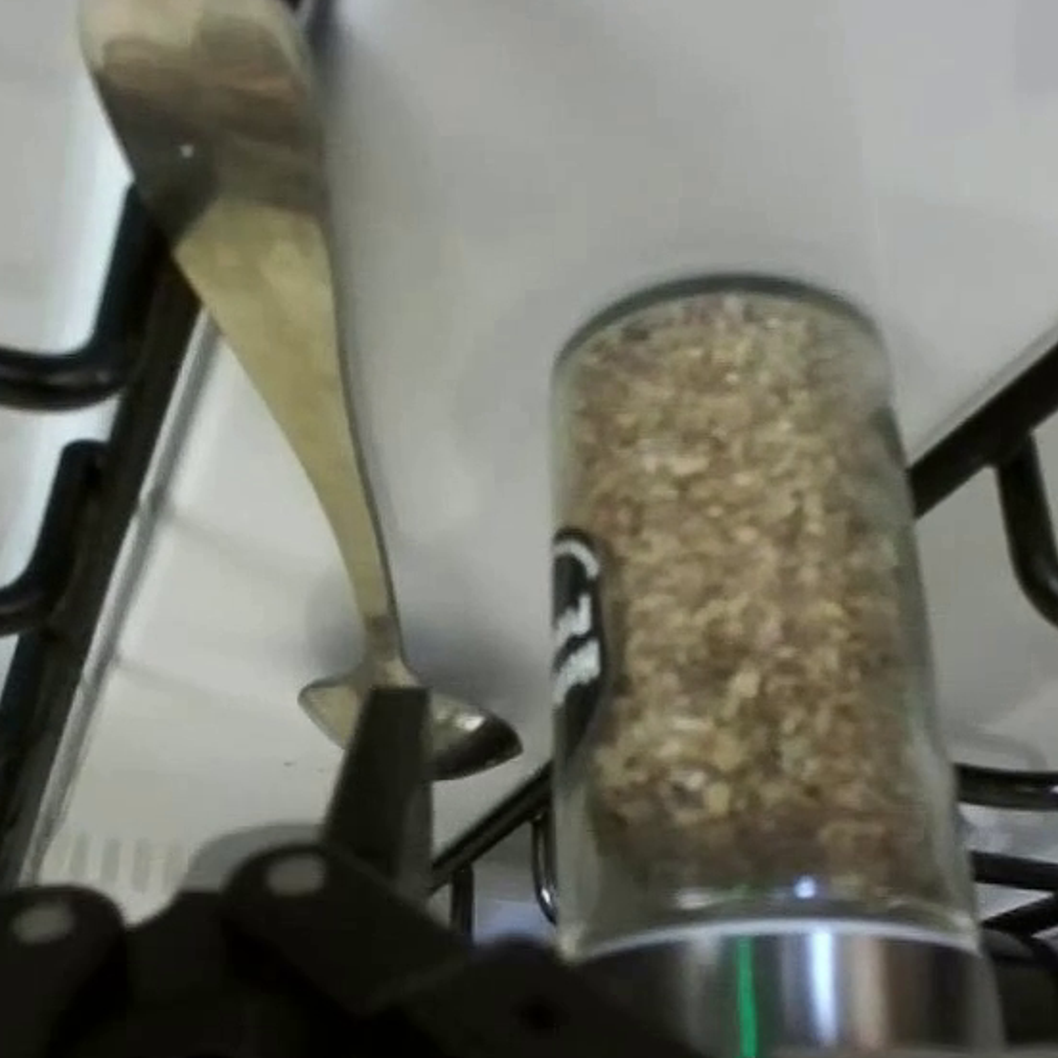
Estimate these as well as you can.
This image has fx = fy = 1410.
### Find the depth of the stove near (x=10, y=491). Give it in inches. Tell me briefly.
The distance from the camera to the stove near (x=10, y=491) is 9.5 inches.

### How far do you reckon the stove near (x=10, y=491) is from the spoon near (x=196, y=56) in inches? Tell me briefly.
The straight-line distance between the stove near (x=10, y=491) and the spoon near (x=196, y=56) is 5.0 inches.

### I'm about to grab the jar near (x=759, y=807). How wide is it in inches? Tell me briefly.
The true width of the jar near (x=759, y=807) is 1.7 inches.

